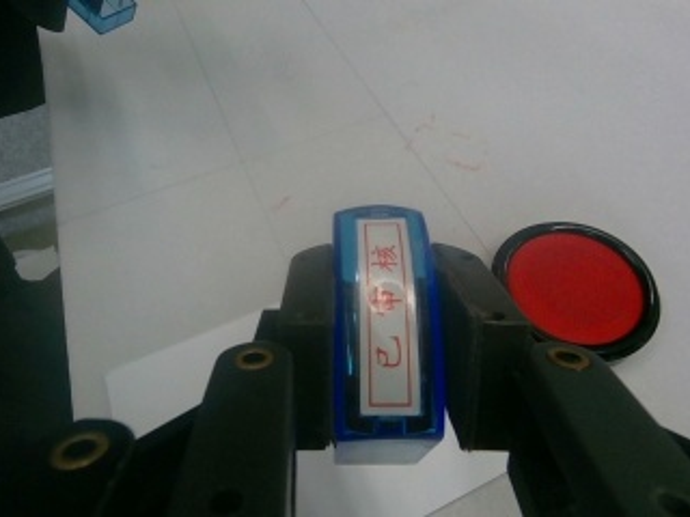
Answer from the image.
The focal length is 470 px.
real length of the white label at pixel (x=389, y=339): 1.5 inches
